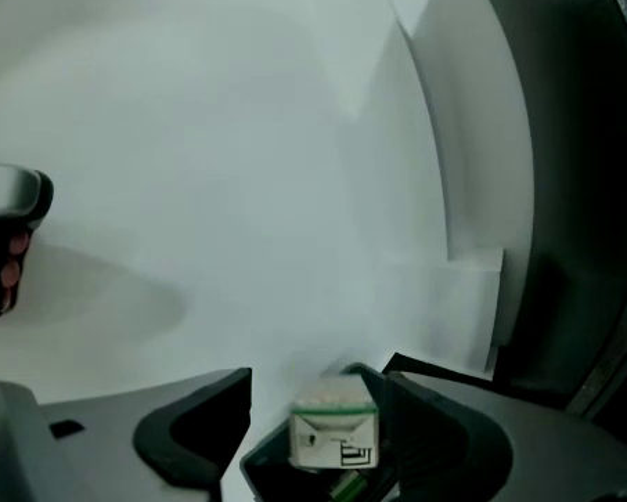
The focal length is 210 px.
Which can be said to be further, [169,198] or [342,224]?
[342,224]

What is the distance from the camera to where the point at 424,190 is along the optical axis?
0.353 meters

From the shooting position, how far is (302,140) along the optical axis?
12.48 inches

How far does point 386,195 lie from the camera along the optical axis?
40.3cm

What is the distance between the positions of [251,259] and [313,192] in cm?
15.0

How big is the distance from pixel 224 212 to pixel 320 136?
218 mm

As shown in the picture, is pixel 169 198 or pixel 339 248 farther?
pixel 339 248

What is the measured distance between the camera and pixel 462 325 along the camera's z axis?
0.367 metres

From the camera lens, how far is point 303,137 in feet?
1.047

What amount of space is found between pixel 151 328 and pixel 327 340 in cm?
28.6

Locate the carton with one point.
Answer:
(335, 436)

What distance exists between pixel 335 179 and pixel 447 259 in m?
0.270

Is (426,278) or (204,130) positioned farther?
(426,278)

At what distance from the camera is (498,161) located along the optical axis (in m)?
0.294

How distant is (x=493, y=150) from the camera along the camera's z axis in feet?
0.964

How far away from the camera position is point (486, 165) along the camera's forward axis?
0.313 m

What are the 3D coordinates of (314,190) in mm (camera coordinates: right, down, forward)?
(2, -101, 340)

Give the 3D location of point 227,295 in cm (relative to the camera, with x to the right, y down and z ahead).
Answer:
(-10.8, 5.4, 24.7)
